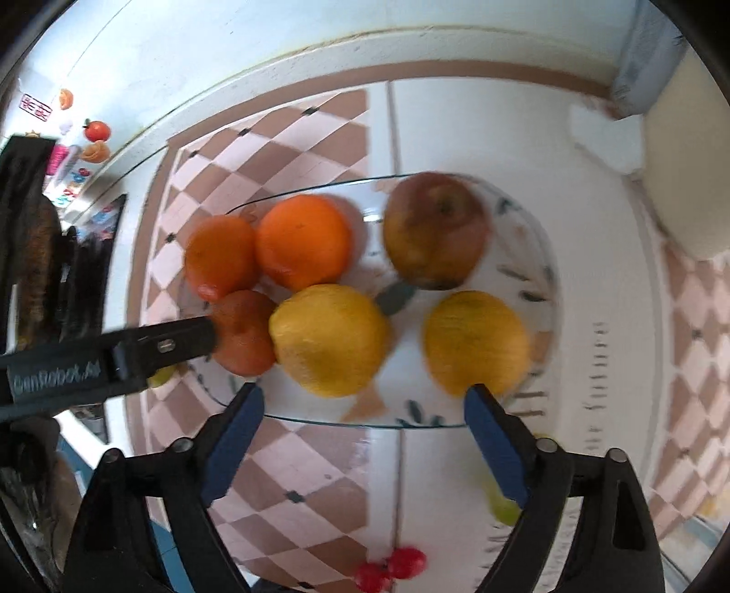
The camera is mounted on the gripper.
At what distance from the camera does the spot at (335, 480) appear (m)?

0.18 m

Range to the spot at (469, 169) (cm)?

19 cm

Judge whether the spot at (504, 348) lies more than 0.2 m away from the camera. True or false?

false

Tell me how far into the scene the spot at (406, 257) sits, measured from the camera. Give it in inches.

5 in

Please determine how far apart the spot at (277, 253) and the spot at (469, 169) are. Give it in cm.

16 cm

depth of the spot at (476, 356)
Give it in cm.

12 cm

